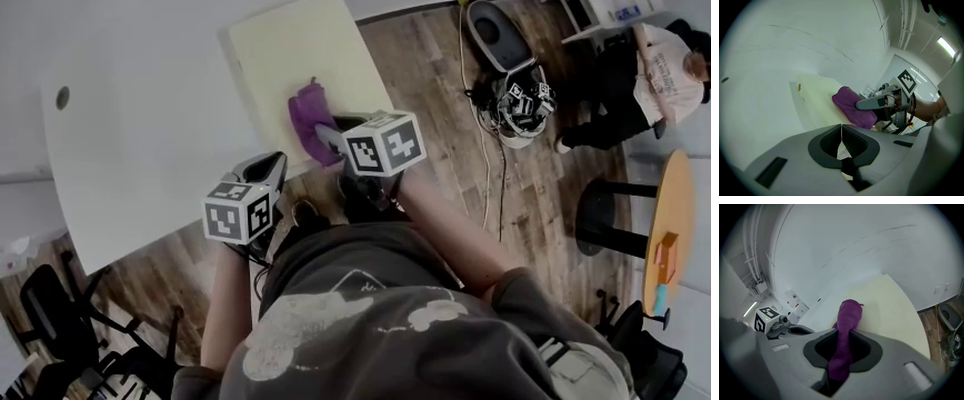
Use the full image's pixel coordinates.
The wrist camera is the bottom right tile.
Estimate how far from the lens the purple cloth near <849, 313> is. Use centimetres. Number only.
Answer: 11.2
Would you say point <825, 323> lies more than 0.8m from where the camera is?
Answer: no
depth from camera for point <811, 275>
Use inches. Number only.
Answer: 27.4
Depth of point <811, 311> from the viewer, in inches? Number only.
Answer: 24.6
